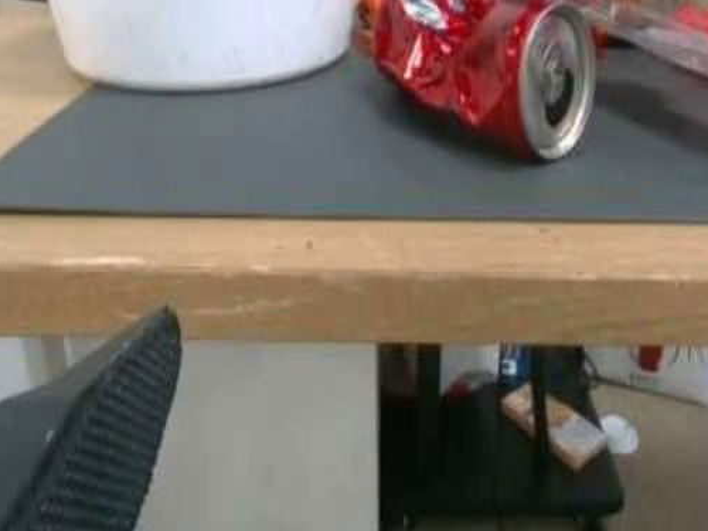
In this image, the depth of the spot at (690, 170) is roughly 11.8 in.
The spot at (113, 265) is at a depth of 9.6 in.
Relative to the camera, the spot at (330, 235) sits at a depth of 10.1 in.
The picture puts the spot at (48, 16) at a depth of 22.7 in.
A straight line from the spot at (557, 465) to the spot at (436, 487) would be 8.7 in long.
